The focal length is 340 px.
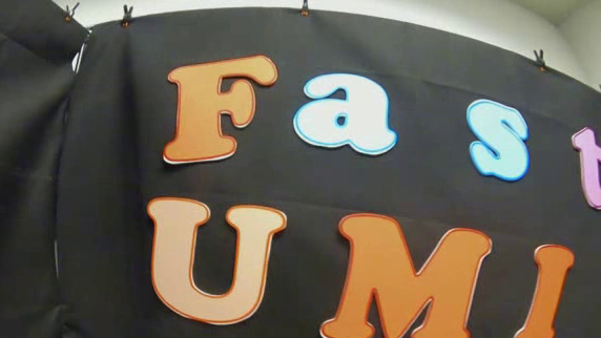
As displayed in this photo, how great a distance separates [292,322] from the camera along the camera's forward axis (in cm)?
64.4

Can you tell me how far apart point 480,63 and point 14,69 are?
1.229 m

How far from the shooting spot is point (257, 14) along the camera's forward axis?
90.2cm

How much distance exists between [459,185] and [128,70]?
927mm

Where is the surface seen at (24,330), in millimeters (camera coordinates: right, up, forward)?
(-646, -397, 504)

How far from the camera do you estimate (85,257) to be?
70.5 centimetres

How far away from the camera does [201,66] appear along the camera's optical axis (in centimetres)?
84.1

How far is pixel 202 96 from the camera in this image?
0.811 meters

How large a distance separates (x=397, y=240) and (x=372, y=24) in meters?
0.680

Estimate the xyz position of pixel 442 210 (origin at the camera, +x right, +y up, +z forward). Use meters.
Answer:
(0.323, -0.087, 0.710)

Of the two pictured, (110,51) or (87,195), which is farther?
(110,51)

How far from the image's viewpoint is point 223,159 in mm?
761

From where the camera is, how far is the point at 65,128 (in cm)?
77.7

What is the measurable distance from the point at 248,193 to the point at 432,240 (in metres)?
0.421

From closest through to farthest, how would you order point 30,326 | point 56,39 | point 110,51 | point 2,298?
point 2,298
point 30,326
point 56,39
point 110,51

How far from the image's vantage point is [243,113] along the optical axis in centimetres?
79.1

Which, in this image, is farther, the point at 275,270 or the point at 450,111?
the point at 450,111

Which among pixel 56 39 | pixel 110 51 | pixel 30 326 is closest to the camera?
pixel 30 326

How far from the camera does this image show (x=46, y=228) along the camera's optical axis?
2.195 ft

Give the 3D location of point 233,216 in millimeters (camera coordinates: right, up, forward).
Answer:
(-144, -117, 712)

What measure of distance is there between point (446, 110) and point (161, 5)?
0.913 m

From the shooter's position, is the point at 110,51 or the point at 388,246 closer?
the point at 388,246

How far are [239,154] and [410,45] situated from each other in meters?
0.594
